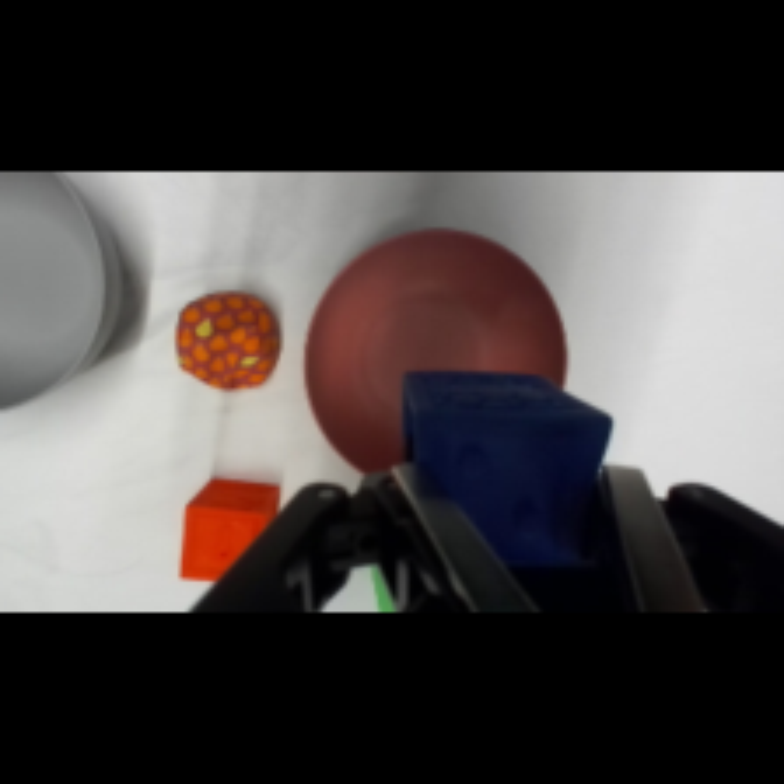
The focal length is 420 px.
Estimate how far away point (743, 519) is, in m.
0.098
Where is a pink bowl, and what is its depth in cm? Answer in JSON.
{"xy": [439, 341], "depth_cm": 32.9}
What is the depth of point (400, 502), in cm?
10.4
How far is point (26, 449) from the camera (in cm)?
32.5
